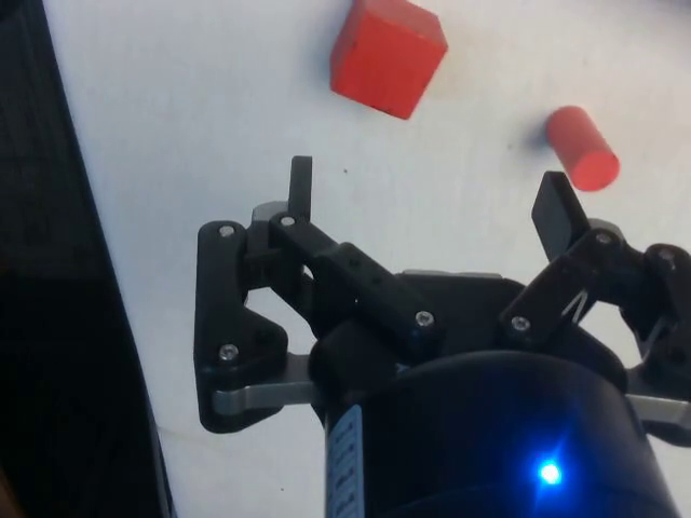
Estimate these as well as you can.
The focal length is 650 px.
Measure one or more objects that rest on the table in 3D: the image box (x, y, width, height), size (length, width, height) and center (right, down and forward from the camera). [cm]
red cylinder: [546, 106, 74, 85]; [2.7, 2.7, 6.2]; [14.6, -7.2, 41.3] cm

